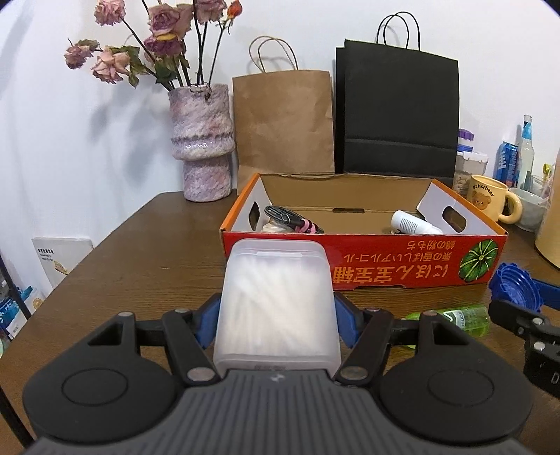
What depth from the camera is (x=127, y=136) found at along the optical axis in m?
0.590

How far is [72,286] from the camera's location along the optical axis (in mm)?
279

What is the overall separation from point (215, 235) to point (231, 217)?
13.7cm

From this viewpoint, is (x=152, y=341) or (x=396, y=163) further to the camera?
(x=396, y=163)

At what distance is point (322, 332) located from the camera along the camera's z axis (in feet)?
0.353

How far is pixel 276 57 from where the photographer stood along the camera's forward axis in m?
0.494

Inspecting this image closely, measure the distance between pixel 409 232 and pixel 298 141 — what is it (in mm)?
294

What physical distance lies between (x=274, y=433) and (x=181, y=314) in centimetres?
6.9

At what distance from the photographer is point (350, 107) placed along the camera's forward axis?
43.8cm

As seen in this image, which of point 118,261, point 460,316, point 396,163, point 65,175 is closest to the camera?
point 460,316

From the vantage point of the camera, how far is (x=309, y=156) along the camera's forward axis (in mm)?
520

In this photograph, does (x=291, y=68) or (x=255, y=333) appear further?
(x=291, y=68)

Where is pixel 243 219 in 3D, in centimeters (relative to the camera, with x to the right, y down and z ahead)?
(-4.2, -1.7, 31.3)

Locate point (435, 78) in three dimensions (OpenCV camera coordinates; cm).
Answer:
(31.9, -31.5, 38.7)

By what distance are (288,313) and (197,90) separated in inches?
17.90

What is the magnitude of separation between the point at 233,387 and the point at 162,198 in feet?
1.996

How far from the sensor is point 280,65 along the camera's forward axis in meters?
0.504

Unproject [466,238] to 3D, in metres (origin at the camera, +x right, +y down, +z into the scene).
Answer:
(0.202, 0.005, 0.228)

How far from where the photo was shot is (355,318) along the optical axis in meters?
0.103

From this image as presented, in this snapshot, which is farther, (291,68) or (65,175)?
(65,175)

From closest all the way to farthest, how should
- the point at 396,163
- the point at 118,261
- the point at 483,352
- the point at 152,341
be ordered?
the point at 483,352, the point at 152,341, the point at 118,261, the point at 396,163

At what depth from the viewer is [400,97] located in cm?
41.9

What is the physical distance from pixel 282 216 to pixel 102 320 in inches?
10.04
